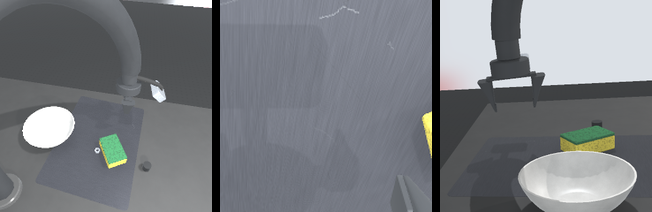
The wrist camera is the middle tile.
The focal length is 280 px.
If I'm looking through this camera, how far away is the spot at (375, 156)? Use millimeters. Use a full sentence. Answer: Along the camera's viewing axis, the spot at (375, 156) is 217 mm out.
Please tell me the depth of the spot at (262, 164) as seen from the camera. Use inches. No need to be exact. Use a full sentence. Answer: In this image, the depth of the spot at (262, 164) is roughly 8 in.
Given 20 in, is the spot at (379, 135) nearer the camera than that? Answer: yes
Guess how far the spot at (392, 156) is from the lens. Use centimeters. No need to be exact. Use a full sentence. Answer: The distance between the lens and the spot at (392, 156) is 22 cm.
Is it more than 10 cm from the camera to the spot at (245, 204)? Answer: yes
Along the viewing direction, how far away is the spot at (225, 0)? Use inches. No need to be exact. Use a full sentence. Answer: Measured from the camera, the spot at (225, 0) is 6 in away.
